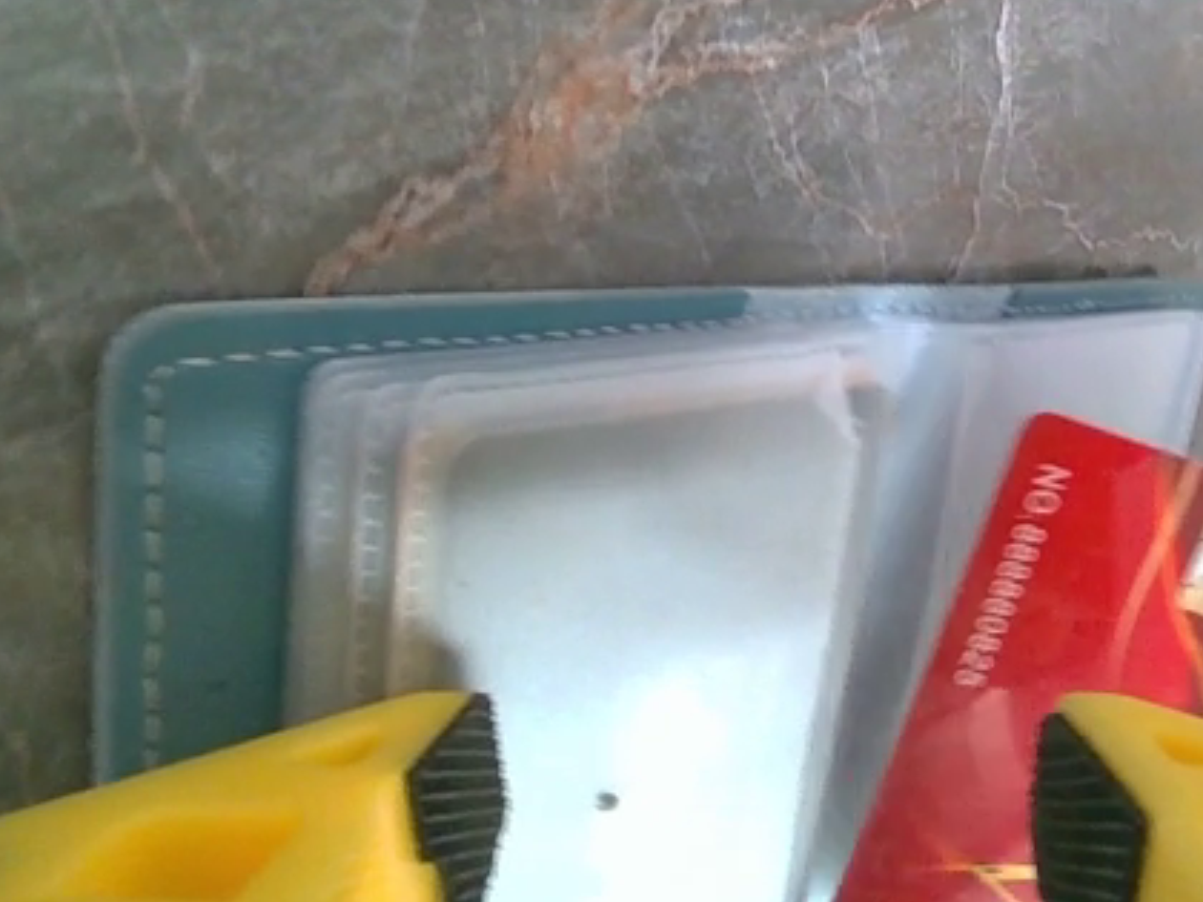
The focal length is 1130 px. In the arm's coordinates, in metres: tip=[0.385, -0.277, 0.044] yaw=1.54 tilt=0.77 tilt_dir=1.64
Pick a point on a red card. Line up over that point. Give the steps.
Red card: at (1084, 597)
Where the gripper would land: (621, 639)
Gap right in the image ≈ 0.043 m
Gap up in the image ≈ -0.005 m, ignoring height (the point only appears above the landing spot because of the viewpoint)
Image right, in the arm's axes = (cos(yaw), sin(yaw)) = (cos(1.54), sin(1.54)) = (0.031, 1.000)
Image up, in the arm's axes = (-sin(yaw), cos(yaw)) = (-1.000, 0.031)
Move = gap right × image right + gap up × image up = 0.043 × (0.031, 1.000) + (-0.005) × (-1.000, 0.031) = (0.006, 0.043) m
New position = tip + move = (0.385, -0.277) + (0.006, 0.043) = (0.391, -0.234) m
Distance to move = √(0.006² + 0.043²) = 0.043 m
Already lined up (within 0.02 m)? 0.043 ≥ 0.02, so no
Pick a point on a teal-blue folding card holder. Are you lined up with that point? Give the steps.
Teal-blue folding card holder: at (204, 499)
Where the gripper would land: (621, 639)
Gap right in the image ≈ -0.030 m
Gap up in the image ≈ 0.024 m
Image right, in the arm's axes = (cos(yaw), sin(yaw)) = (cos(1.54), sin(1.54)) = (0.031, 1.000)
Image up, in the arm's axes = (-sin(yaw), cos(yaw)) = (-1.000, 0.031)
Move = gap right × image right + gap up × image up = -0.030 × (0.031, 1.000) + 0.024 × (-1.000, 0.031) = (-0.025, -0.029) m
New position = tip + move = (0.385, -0.277) + (-0.025, -0.029) = (0.360, -0.306) m
Distance to move = √((-0.025)² + (-0.029)²) = 0.038 m
Lined up (within 0.02 m)? 0.038 ≥ 0.02, so no
